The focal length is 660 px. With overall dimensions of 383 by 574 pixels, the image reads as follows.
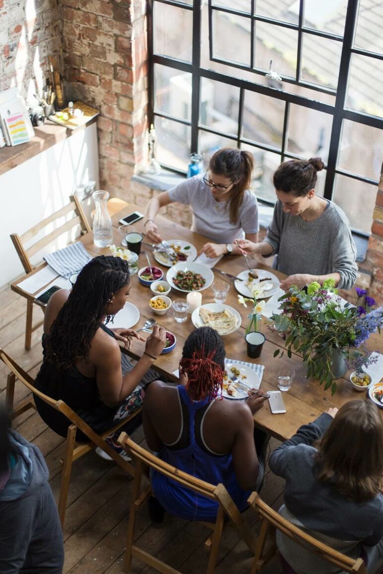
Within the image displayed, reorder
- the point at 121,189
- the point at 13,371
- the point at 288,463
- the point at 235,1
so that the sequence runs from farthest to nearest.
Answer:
the point at 121,189
the point at 235,1
the point at 13,371
the point at 288,463

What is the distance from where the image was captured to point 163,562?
9.40 ft

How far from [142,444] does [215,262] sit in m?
1.03

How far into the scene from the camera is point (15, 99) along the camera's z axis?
14.2 feet

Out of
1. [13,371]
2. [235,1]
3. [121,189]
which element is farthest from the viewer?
[121,189]

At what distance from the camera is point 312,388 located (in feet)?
9.39

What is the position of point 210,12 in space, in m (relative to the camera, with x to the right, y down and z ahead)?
(0.12, -1.74, 4.19)

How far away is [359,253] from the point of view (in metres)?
4.25

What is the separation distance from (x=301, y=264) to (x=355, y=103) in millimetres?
1092

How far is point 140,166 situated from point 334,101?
157 centimetres

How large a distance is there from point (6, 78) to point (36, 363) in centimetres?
184

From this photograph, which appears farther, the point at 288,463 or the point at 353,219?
the point at 353,219

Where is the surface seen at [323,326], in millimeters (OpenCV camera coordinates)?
(537, 158, 2700)

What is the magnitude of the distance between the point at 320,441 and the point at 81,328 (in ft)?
3.45

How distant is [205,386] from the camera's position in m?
2.45

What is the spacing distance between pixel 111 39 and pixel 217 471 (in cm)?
309

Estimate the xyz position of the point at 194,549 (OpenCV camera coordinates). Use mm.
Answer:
(12, 1197, 3048)

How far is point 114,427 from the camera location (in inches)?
122

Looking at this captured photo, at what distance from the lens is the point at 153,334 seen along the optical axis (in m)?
2.93

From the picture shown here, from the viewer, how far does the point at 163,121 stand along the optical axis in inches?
190

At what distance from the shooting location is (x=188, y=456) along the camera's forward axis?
260 cm

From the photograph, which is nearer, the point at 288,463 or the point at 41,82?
the point at 288,463

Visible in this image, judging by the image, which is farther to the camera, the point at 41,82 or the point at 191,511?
the point at 41,82
